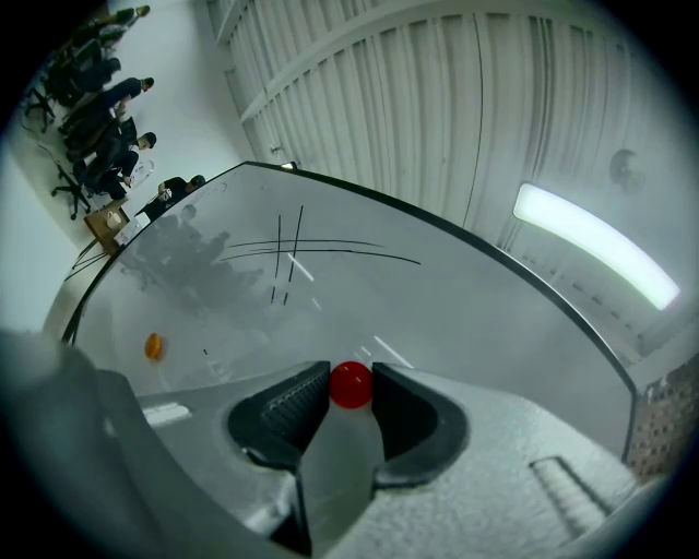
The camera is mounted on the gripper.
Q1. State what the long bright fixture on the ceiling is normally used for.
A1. Lighting the room.

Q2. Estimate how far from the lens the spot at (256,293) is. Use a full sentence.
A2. In camera coordinates, the spot at (256,293) has a depth of 14.5 centimeters.

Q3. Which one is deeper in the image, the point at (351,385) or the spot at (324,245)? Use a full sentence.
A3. Comparing the point at (351,385) and the spot at (324,245), the more distant object is the spot at (324,245).

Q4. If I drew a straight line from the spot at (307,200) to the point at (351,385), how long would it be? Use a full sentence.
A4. A straight line from the spot at (307,200) to the point at (351,385) would be 24.9 centimeters long.

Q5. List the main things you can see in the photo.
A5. There is a gripper holding a small round object, a glossy white surface with a grid drawn on it, a small orange object, a ceiling light, and people seated in the background.

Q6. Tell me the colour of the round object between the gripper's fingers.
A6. The round object is red.

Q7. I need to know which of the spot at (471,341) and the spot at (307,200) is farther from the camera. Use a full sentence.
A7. Between the spot at (471,341) and the spot at (307,200), the one lying at greater depth is the spot at (307,200).

